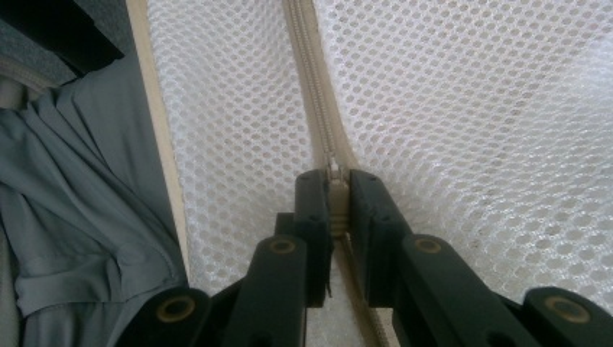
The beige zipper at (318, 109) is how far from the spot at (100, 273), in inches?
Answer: 7.4 inches
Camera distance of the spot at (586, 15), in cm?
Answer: 12.3 centimeters
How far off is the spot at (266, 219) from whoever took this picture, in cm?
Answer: 10.1 centimeters
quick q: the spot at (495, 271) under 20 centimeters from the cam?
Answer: yes
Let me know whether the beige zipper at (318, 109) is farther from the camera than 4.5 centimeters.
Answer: yes
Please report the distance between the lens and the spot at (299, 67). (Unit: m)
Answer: 0.127 meters
